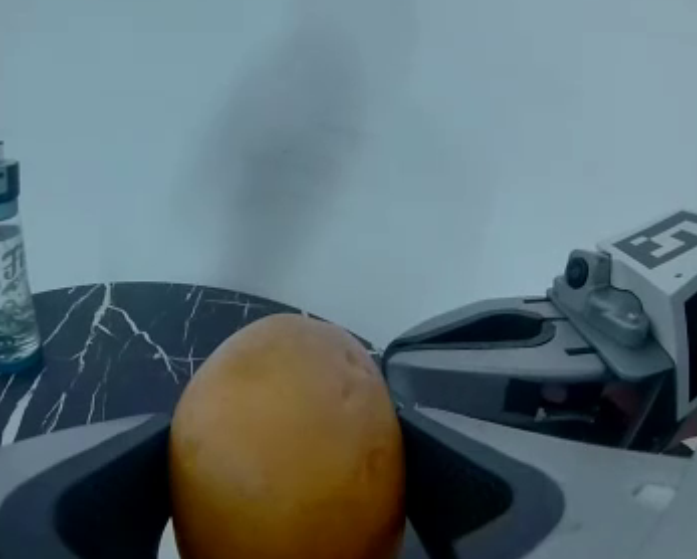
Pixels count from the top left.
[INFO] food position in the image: (x=290, y=469)
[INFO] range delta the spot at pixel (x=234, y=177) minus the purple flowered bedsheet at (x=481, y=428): Not in the image.
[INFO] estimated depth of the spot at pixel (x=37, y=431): 7.4 inches.
